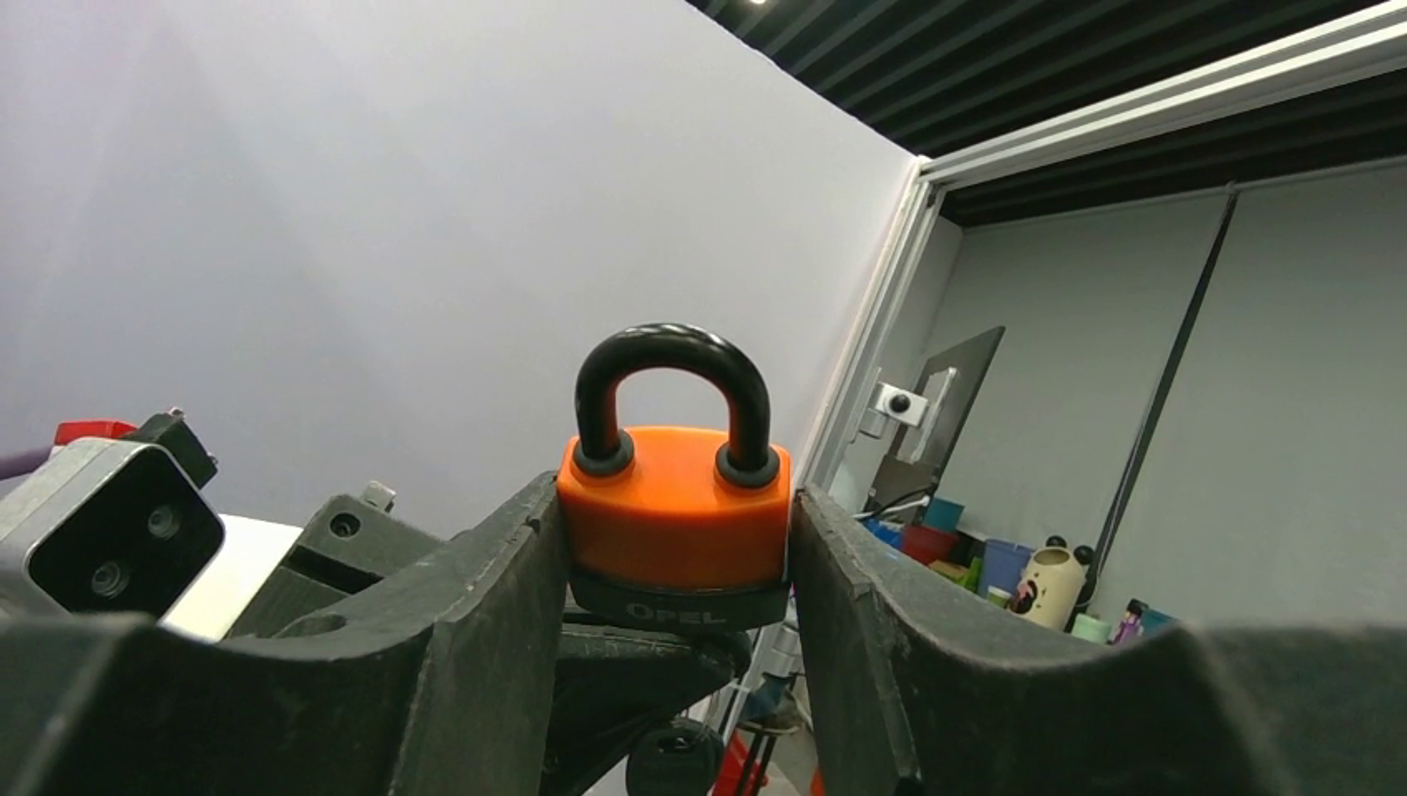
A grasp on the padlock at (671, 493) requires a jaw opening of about 0.041 m.
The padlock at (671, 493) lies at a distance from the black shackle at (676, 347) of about 0.028 m.
